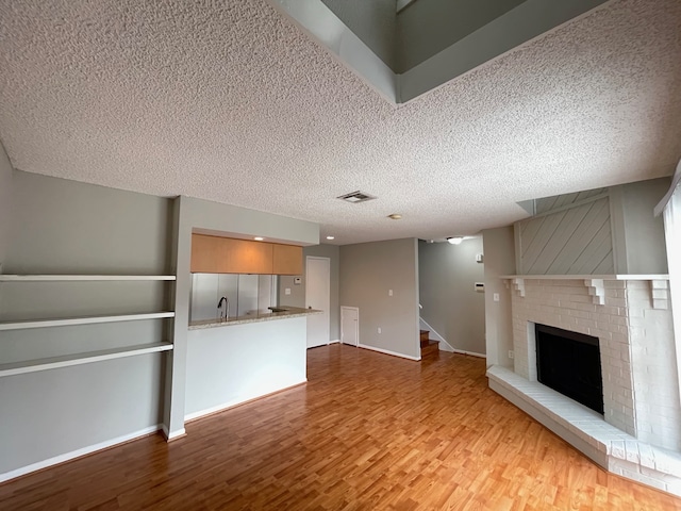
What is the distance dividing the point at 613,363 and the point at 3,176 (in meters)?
4.99

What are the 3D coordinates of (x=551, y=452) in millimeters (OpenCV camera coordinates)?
(1874, 1751, 2521)

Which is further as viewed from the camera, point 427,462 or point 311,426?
point 311,426

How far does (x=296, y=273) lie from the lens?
14.2ft

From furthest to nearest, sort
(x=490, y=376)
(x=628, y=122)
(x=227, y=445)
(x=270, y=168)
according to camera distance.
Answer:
(x=490, y=376), (x=227, y=445), (x=270, y=168), (x=628, y=122)

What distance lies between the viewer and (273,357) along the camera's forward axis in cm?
381

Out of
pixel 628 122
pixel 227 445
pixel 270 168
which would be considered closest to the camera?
pixel 628 122

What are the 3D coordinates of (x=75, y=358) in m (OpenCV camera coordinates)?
(-2.13, 0.82, 2.28)

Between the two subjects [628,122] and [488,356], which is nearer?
[628,122]

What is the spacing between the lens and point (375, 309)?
19.7ft

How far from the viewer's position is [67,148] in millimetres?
1834

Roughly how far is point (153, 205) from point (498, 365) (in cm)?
496

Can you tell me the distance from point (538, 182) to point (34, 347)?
4296mm

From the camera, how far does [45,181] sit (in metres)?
2.33

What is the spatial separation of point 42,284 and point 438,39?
3.24 m

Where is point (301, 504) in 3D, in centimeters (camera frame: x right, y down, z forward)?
(-26, 168, 192)

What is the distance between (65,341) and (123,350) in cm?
42

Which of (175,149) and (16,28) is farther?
(175,149)

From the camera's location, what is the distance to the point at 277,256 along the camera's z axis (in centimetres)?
411

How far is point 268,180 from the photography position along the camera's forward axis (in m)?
2.36

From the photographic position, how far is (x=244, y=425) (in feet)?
9.70

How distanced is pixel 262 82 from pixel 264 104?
0.16m

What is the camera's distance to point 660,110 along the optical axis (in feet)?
4.49
